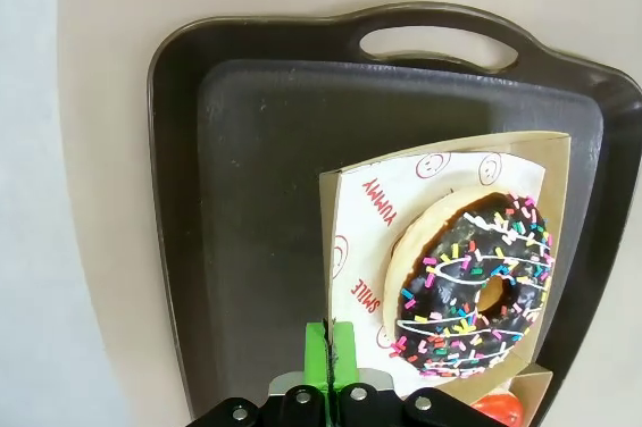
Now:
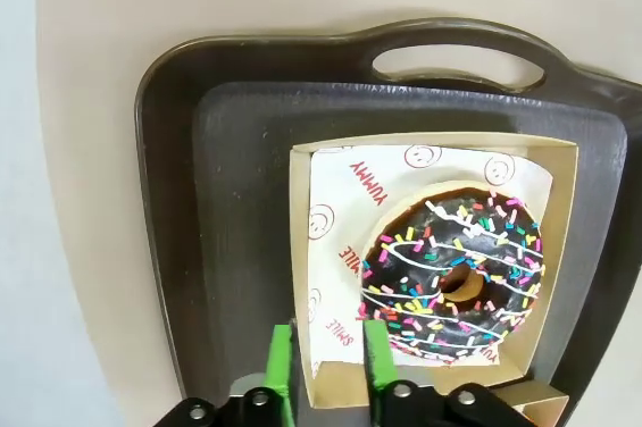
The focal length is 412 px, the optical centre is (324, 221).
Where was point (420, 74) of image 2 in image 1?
[404, 55]
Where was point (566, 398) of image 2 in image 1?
[550, 374]
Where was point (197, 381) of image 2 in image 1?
[192, 345]
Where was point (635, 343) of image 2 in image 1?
[620, 327]
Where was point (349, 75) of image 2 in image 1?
[339, 55]
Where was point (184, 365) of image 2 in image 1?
[180, 326]
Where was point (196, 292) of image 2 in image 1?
[194, 255]
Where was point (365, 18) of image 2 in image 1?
[354, 5]
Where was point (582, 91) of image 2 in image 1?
[556, 73]
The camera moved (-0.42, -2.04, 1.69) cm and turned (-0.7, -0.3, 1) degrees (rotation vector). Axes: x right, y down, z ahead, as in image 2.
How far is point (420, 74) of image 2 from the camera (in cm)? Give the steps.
Same point in image 1: (404, 55)
Lens distortion: too large to triangulate
Depth by eye ≈ 18.3 cm
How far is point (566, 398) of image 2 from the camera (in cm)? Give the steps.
Same point in image 1: (550, 374)
Lens distortion: too large to triangulate
Depth by eye ≈ 23.9 cm
